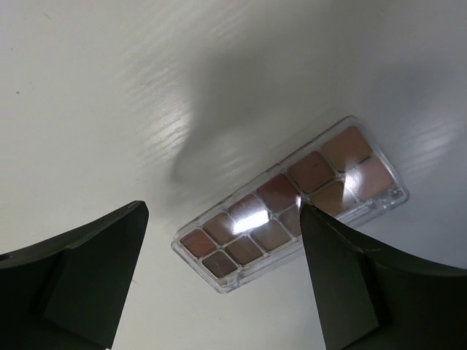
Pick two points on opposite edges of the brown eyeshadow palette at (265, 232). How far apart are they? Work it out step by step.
Physical size ≈ 13.7 cm
Edges: (200, 276), (383, 154)
Apparent size = √((383 − 200)² + (276 − 154)²) = 220 px
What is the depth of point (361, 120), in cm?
13.7
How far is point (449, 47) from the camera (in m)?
0.12
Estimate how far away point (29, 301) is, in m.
0.07
